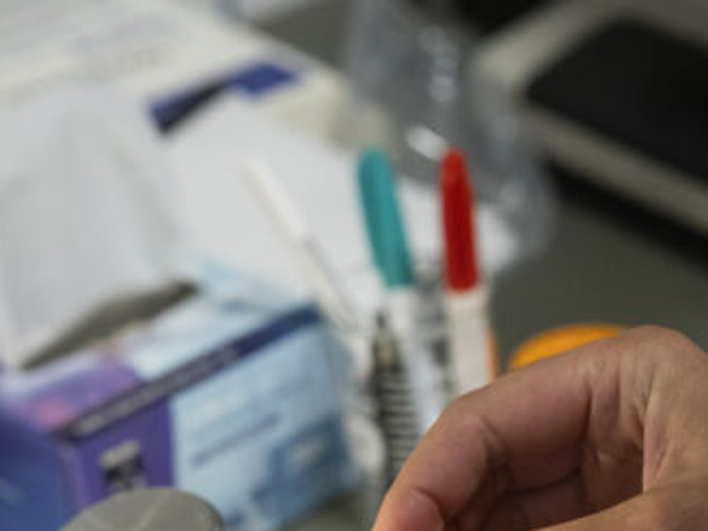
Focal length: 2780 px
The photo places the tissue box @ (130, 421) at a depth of 1.08 meters.
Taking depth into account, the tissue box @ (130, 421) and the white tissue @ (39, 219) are 0.11 meters apart.
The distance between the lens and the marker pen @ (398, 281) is 1.09 meters.
